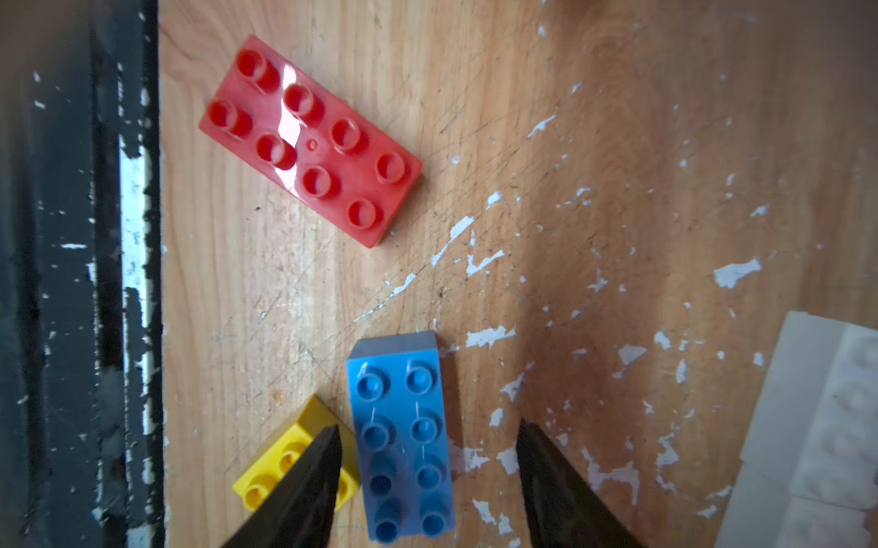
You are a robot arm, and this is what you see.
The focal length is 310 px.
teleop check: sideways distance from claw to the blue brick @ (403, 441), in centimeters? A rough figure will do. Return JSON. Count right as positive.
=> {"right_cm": -1}
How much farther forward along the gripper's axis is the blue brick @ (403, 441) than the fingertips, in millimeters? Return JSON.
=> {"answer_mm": 8}
